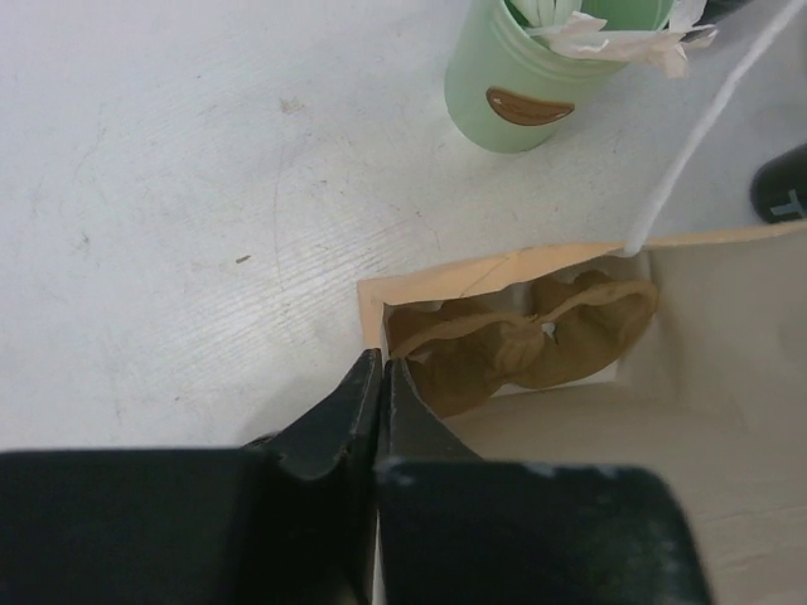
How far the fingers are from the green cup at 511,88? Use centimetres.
About 23.0 centimetres from the green cup at 511,88.
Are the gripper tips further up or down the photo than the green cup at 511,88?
The gripper tips are further down in the photo.
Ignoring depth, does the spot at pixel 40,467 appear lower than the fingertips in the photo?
Yes.
